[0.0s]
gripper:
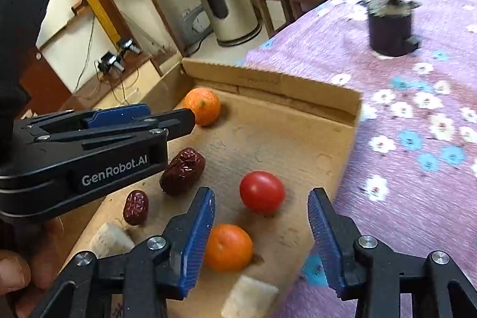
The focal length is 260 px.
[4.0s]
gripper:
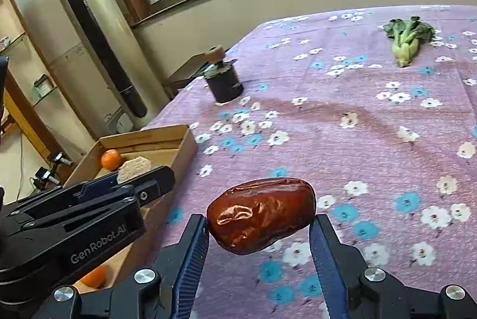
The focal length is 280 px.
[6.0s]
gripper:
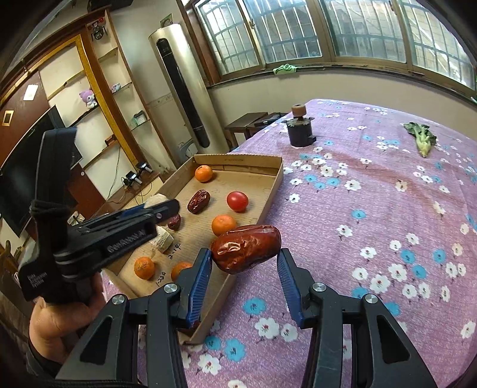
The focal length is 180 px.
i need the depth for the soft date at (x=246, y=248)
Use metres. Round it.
Depth: 0.11 meters.
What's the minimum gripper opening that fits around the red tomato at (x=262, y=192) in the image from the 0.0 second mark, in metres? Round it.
That'd be about 0.03 meters.
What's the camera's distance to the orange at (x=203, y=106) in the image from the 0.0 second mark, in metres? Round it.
That's 0.24 meters.
